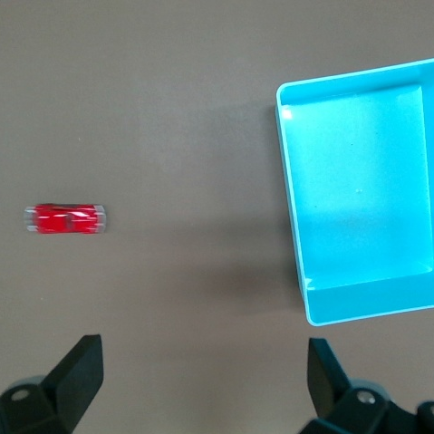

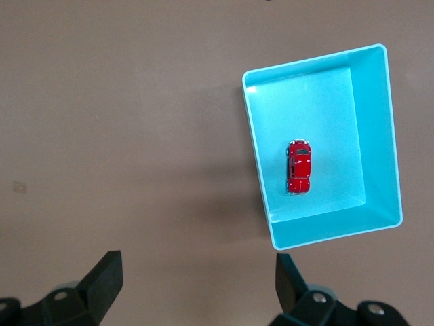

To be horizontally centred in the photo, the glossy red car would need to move left.
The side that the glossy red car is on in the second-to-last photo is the left.
